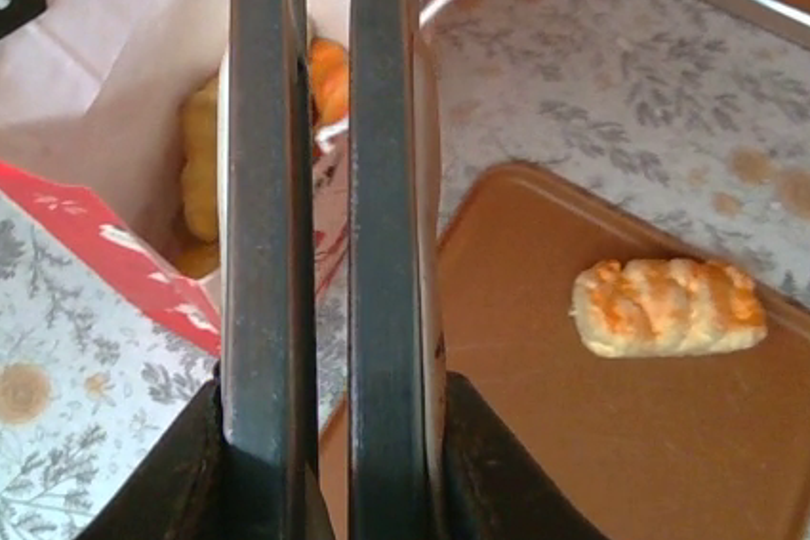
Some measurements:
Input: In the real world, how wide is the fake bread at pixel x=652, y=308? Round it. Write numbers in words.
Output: two inches
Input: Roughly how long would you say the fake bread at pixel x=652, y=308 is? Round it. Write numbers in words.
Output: four inches
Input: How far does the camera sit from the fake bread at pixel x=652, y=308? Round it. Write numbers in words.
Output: eighteen inches
